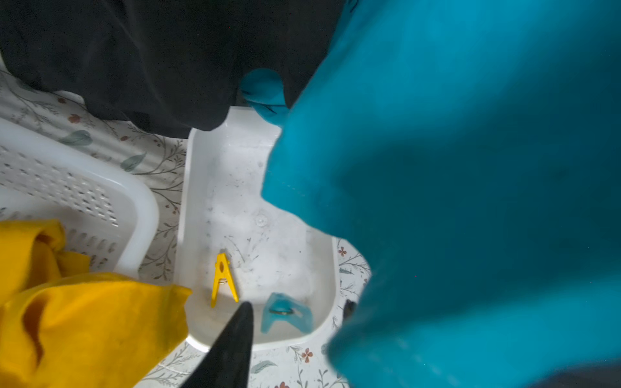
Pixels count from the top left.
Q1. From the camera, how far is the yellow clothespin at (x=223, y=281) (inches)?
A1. 10.4

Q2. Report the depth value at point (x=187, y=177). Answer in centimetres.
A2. 23.5

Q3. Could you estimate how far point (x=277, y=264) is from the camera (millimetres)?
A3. 295

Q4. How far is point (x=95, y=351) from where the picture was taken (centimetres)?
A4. 13.7

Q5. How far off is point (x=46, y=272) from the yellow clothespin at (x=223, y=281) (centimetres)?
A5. 14.9

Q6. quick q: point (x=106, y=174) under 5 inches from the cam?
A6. no

